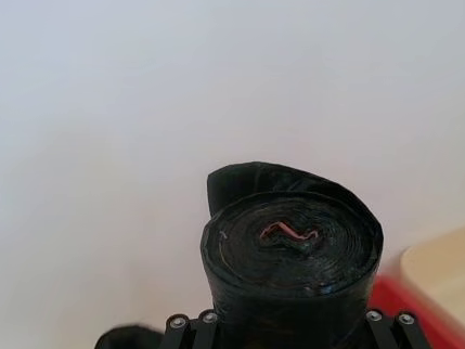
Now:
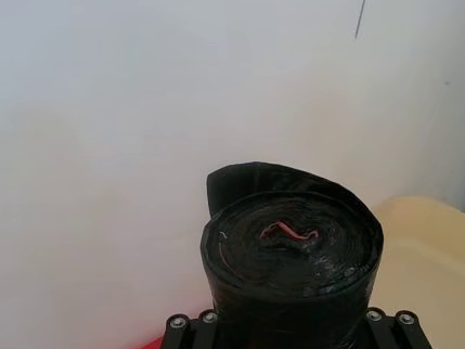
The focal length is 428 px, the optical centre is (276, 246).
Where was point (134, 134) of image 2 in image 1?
[336, 97]
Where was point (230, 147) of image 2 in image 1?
[412, 116]
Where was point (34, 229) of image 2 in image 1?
hidden
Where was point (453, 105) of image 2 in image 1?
out of view
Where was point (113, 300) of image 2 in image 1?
hidden
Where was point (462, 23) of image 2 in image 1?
out of view
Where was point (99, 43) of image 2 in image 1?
[321, 16]
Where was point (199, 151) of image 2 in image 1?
[386, 117]
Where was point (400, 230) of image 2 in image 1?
out of view
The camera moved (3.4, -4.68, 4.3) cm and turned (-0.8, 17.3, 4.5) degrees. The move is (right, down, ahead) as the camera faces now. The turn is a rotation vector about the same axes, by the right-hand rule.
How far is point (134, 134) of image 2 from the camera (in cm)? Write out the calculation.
In image 1: (336, 97)
Lens distortion: small
Corrected for the turn = (336, 97) rotated by (0.8, -17.3, -4.5) degrees = (193, 90)
Shift in x = 193 − 134 = 59 px
Pixels from centre = 193 − 276 = -83 px
Depth = (focal length × move right − pixels from centre × move ahead) / shift = (428 × 3.4 − (-83) × 4.3) / 59 = (1455.2 − (-356.9)) / 59 = 1812.1 / 59 = 30.7 cm
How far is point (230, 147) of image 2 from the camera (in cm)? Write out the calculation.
In image 1: (412, 116)
Lens distortion: small
Corrected for the turn = (412, 116) rotated by (0.8, -17.3, -4.5) degrees = (269, 110)
Shift in x = 269 − 230 = 39 px
Pixels from centre = 269 − 276 = -7 px
Depth = (focal length × move right − pixels from centre × move ahead) / shift = (428 × 3.4 − (-7) × 4.3) / 39 = (1455.2 − (-30.1)) / 39 = 1485.3 / 39 = 38.1 cm
